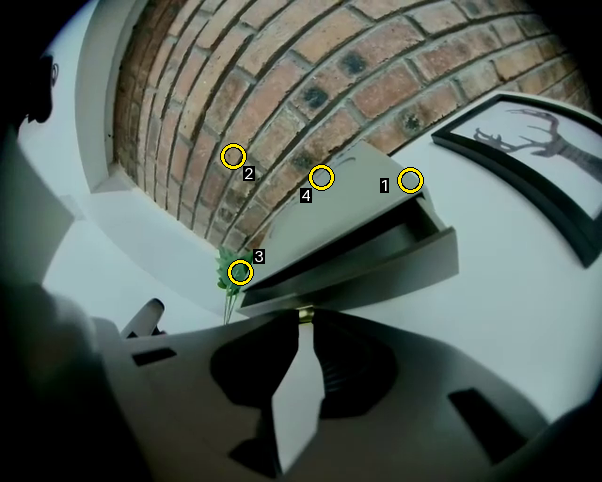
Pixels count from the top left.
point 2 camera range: 23.5 cm
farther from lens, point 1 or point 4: point 4
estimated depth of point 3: 30.6 cm
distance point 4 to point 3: 26.5 cm
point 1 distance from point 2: 28.9 cm
